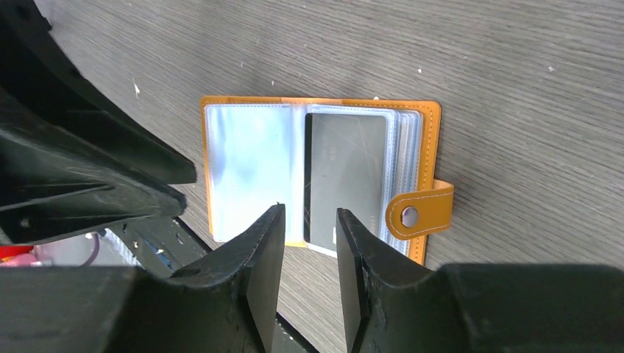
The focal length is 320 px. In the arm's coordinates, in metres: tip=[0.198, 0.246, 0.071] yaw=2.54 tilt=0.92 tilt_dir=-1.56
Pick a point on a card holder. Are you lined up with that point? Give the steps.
Card holder: pixel (265, 182)
Where the gripper would land if lowered straight down: (357, 195)
Error right in the picture: about -0.061 m
Error up in the picture: about 0.003 m
Picture right, in the arm's axes = (cos(yaw), sin(yaw)) = (cos(2.54), sin(2.54)) = (-0.824, 0.566)
Picture up, in the arm's axes = (-sin(yaw), cos(yaw)) = (-0.566, -0.824)
Move = error right * picture right + error up * picture up = -0.061 * (-0.824, 0.566) + 0.003 * (-0.566, -0.824) = (0.049, -0.037) m
Target = tip + move = (0.198, 0.246) + (0.049, -0.037) = (0.247, 0.209) m
Distance to move = sqrt(0.049^2 + (-0.037)^2) = 0.061 m
Lined up (within 0.02 m)? 0.061 >= 0.02, so no
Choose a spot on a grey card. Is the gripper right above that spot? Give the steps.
Grey card: pixel (347, 154)
Where the gripper would land if lowered straight down: (357, 195)
Error right in the picture: about -0.006 m
Error up in the picture: about 0.023 m
Picture right, in the arm's axes = (cos(yaw), sin(yaw)) = (cos(2.54), sin(2.54)) = (-0.824, 0.566)
Picture up, in the arm's axes = (-sin(yaw), cos(yaw)) = (-0.566, -0.824)
Move = error right * picture right + error up * picture up = -0.006 * (-0.824, 0.566) + 0.023 * (-0.566, -0.824) = (-0.008, -0.022) m
Target = tip + move = (0.198, 0.246) + (-0.008, -0.022) = (0.190, 0.224) m
Distance to move = sqrt((-0.008)^2 + (-0.022)^2) = 0.023 m
Lined up (within 0.02 m)? 0.023 >= 0.02, so no
